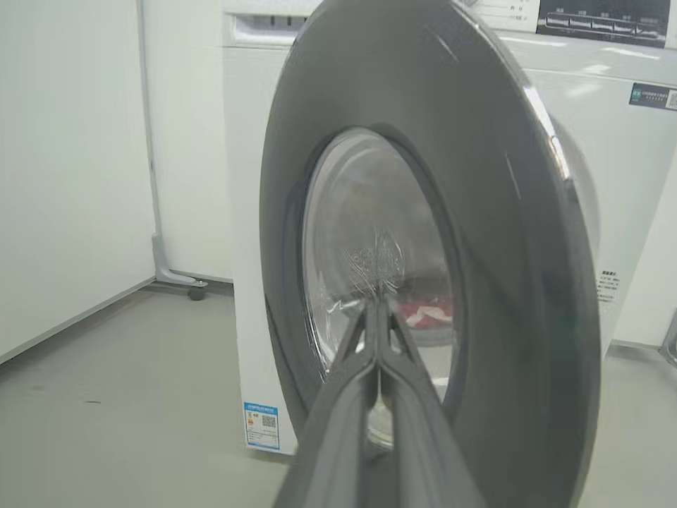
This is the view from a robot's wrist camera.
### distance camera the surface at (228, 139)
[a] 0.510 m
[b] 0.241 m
[a]

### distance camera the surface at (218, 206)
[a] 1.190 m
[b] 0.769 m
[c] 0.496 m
[a]

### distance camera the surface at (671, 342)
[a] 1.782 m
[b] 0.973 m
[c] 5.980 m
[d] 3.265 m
[b]

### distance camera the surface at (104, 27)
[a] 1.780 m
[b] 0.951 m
[b]

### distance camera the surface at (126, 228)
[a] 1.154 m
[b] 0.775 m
[a]

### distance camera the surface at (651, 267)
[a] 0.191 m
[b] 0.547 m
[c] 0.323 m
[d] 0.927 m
[d]

